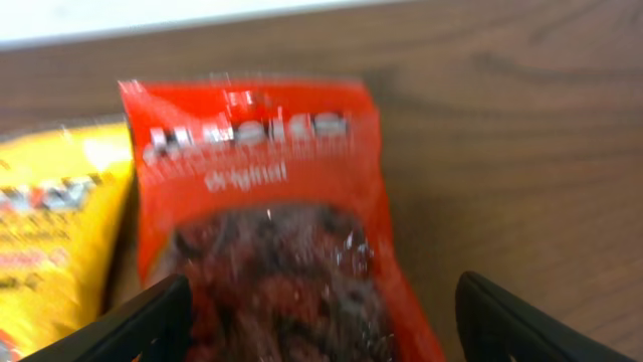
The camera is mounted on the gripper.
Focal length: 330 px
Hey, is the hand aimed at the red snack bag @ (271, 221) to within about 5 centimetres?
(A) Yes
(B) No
(A)

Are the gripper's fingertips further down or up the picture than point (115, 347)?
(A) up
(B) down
(A)

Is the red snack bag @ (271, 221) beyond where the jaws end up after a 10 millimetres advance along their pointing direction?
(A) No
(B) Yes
(B)

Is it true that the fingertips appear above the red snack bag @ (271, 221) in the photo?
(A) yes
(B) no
(B)

